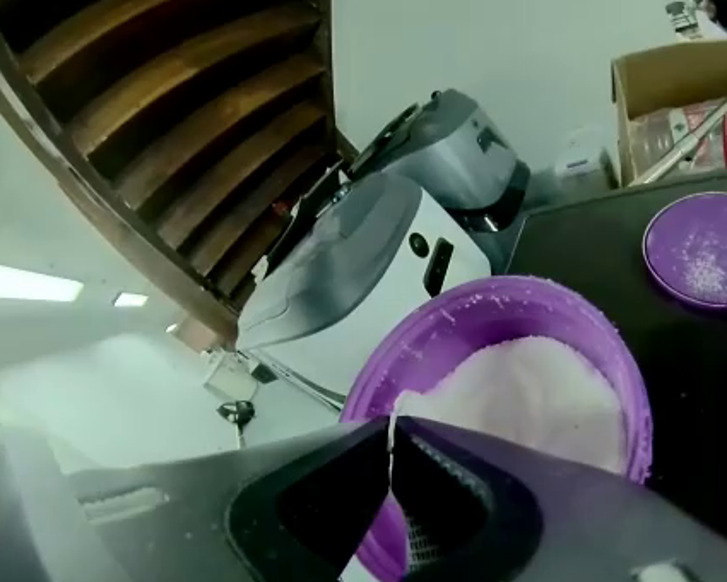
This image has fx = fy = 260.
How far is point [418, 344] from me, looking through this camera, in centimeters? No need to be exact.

19 cm.

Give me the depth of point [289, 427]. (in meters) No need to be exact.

The depth is 2.38 m.

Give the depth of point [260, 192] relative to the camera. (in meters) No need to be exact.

That's 1.44 m.

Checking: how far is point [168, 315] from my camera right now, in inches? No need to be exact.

154 in from the camera.

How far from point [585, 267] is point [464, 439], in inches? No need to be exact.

It comes to 12 in.

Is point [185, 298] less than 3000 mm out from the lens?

yes

